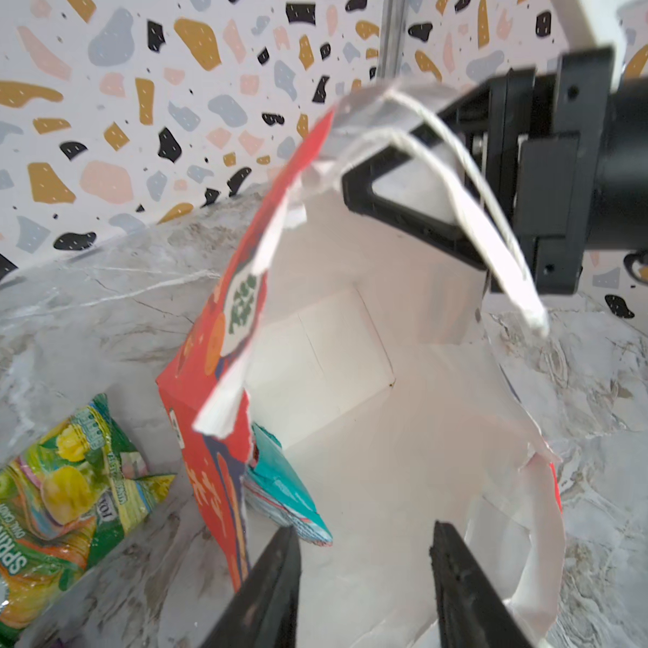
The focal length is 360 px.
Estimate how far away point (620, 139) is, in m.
0.12
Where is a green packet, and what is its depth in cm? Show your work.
Position in the image: (6, 549)
Opposite edges: (0, 470), (72, 585)
Span in pixels = √((72 − 0)² + (585 − 470)²) = 136 px
True span ≈ 10.7 cm
Distance from the camera = focal length × true span / span in pixels = 360 × 10.7 / 136 = 28.3 cm
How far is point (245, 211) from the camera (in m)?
0.57
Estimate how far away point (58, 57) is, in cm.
38.7
